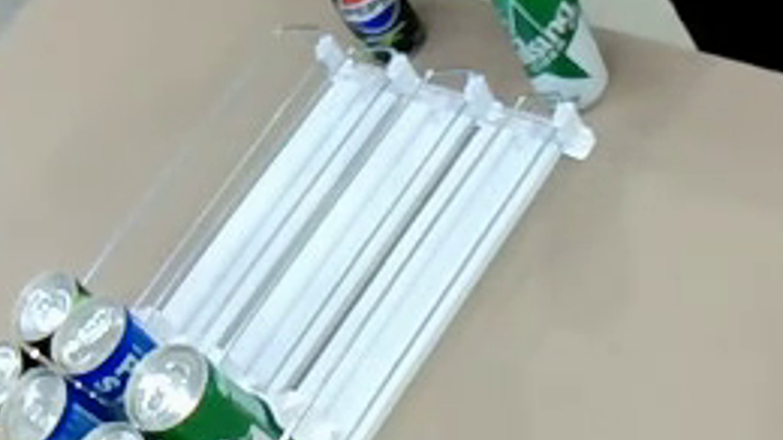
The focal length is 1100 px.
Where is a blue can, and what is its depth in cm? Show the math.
Pixel: (100, 339)
Edges: (75, 388), (141, 322)
Size in the image = sqrt((141 - 75)**2 + (388 - 322)**2) = 93 px
True size ~ 5.4 cm
Distance from the camera = focal length * true size / size in the image = 1100 * 5.4 / 93 = 63.9 cm
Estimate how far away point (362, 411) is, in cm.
68.1
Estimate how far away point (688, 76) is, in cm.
72.4
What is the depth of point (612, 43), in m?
0.766
